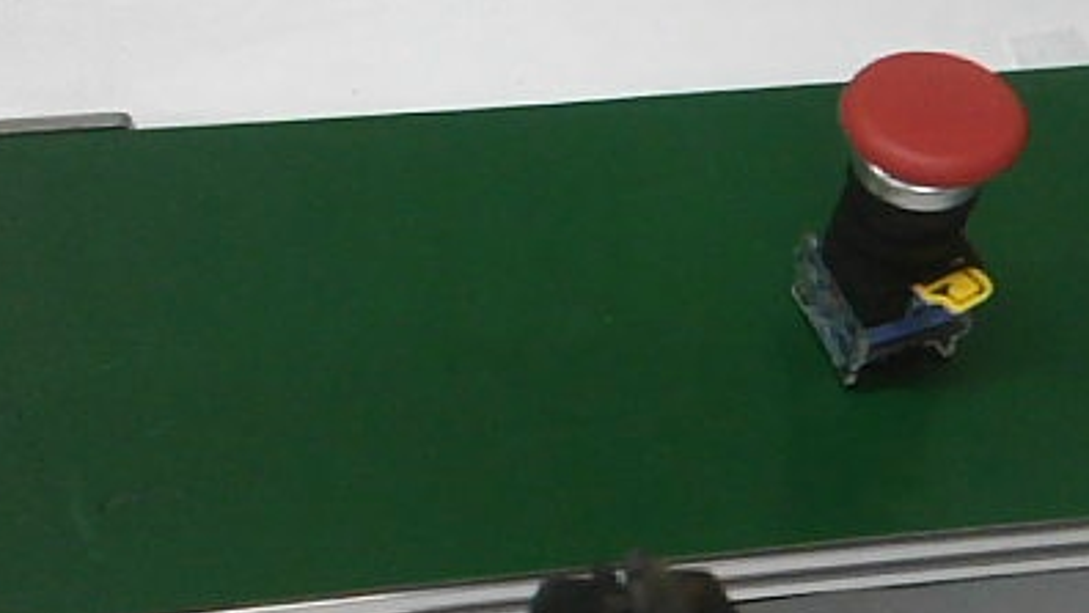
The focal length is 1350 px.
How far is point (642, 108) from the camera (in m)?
0.38
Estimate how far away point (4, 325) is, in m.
0.33
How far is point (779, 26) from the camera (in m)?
0.51
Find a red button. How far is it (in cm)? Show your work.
Pixel: (930, 119)
Edge pixels: (842, 119), (1027, 119)
Size in pixels = 1027 - 842 = 185 px
Actual size ~ 3.8 cm
Distance = focal length * actual size / size in pixels = 1350 * 3.8 / 185 = 27.7 cm
